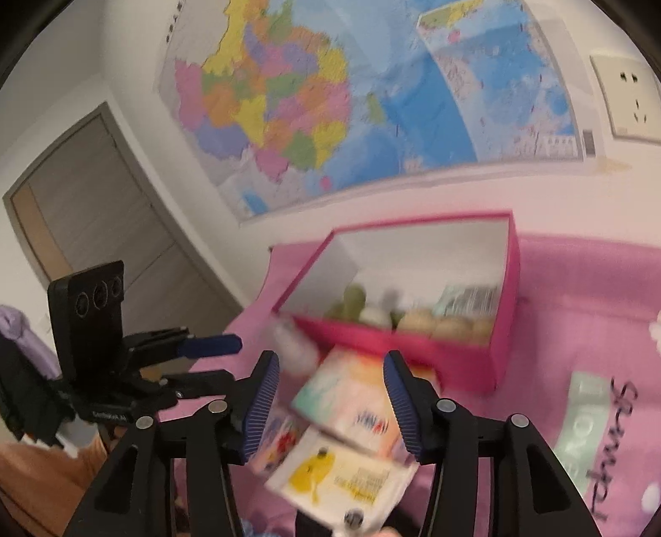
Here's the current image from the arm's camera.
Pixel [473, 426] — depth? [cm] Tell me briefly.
By my estimate, pixel [473, 426] is 5.8 centimeters from the camera.
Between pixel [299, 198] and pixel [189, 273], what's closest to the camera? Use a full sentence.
Checking pixel [299, 198] against pixel [189, 273], the one with less depth is pixel [299, 198].
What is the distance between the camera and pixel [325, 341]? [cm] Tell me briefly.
Pixel [325, 341] is at a depth of 30.0 centimeters.
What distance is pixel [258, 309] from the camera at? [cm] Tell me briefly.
Measured from the camera, pixel [258, 309] is 58.1 centimeters away.
